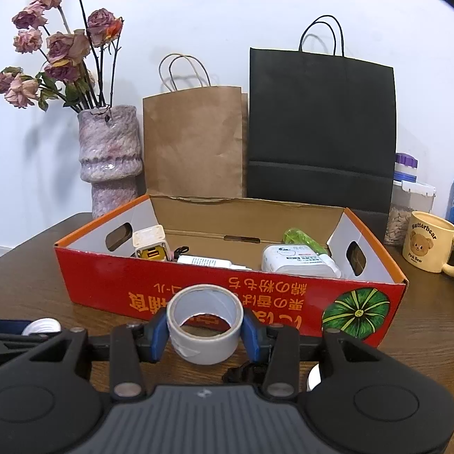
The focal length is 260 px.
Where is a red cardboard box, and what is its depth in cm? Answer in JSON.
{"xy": [121, 283], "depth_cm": 22.8}
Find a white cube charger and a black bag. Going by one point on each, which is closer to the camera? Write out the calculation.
White cube charger: at (150, 246), depth ≈ 29.2 cm
Black bag: at (320, 132), depth ≈ 35.6 cm
Compare the depths: 29.2 < 35.6
Answer: white cube charger
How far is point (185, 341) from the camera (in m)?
0.12
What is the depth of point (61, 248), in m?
0.23
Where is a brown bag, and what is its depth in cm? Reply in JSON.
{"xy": [194, 143], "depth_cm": 45.4}
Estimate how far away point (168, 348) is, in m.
0.21
